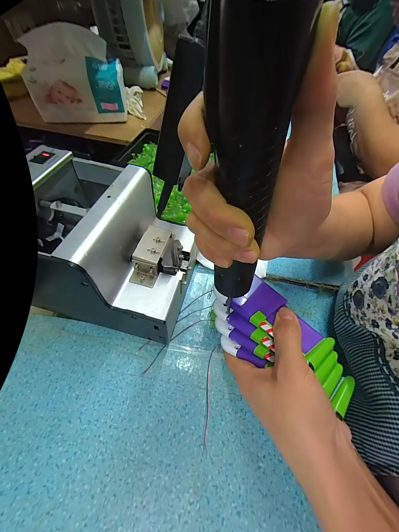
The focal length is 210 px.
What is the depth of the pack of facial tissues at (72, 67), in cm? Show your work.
Edges: (21, 73), (122, 72)
Physical span ≈ 18.0 cm
Apparent span = √((122 − 21)² + (73 − 72)²) = 101 px
Depth = focal length × physical span / apparent span = 210 × 18.0 / 101 = 37.4 cm
